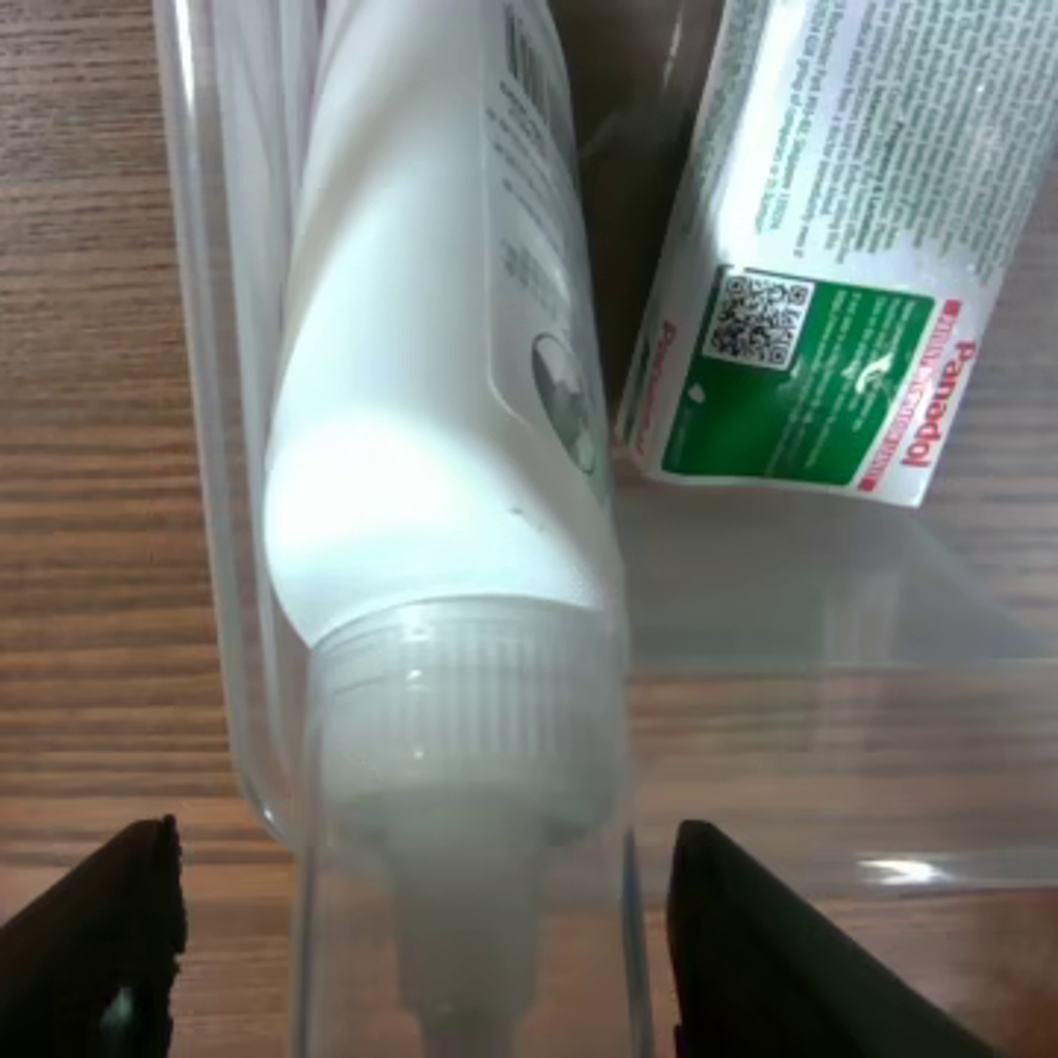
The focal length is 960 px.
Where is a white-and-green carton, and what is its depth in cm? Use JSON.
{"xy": [883, 116], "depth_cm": 12.9}
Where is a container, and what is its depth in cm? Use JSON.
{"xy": [1006, 686], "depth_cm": 21.7}
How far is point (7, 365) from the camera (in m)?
0.179
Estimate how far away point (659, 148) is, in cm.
16.2
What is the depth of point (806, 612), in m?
0.207
